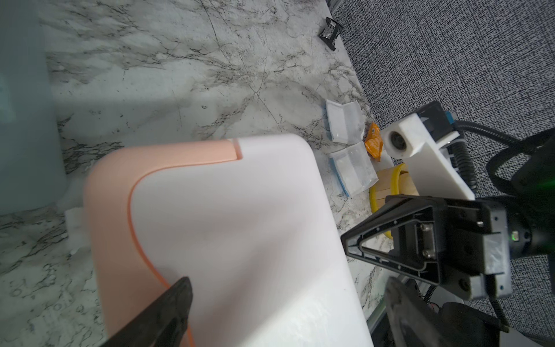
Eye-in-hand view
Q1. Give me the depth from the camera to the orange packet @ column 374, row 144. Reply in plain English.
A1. Its depth is about 48.5 centimetres.

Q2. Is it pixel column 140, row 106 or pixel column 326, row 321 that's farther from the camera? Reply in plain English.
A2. Pixel column 140, row 106 is further away.

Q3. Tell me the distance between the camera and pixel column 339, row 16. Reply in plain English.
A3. Approximately 61.8 centimetres.

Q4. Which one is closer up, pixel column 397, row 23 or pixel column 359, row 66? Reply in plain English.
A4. Pixel column 397, row 23, by the look of it.

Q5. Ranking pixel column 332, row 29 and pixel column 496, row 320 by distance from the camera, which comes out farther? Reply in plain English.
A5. Pixel column 332, row 29 is further.

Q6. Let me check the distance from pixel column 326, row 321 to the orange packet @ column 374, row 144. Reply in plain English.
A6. The distance is about 43.5 centimetres.

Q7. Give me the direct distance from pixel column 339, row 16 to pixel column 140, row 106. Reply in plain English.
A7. They're about 65.5 centimetres apart.

